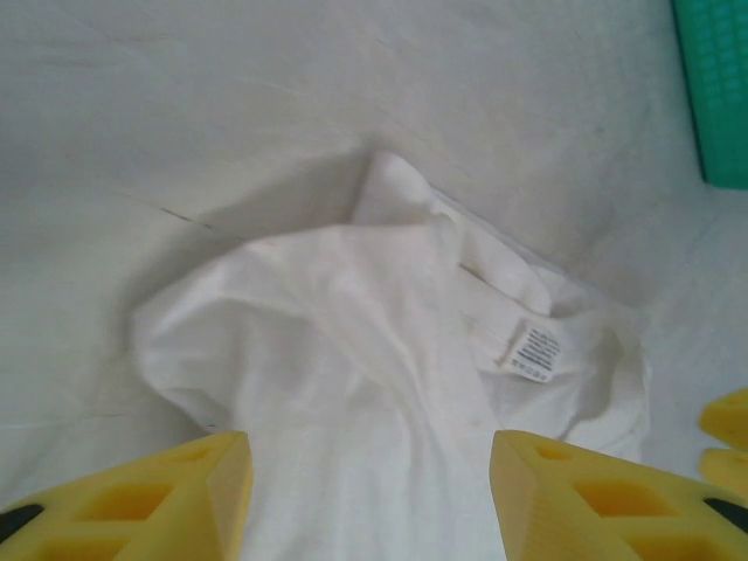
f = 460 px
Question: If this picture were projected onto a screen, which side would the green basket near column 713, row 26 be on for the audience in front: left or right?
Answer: right

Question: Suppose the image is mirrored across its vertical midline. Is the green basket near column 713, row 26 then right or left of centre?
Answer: left

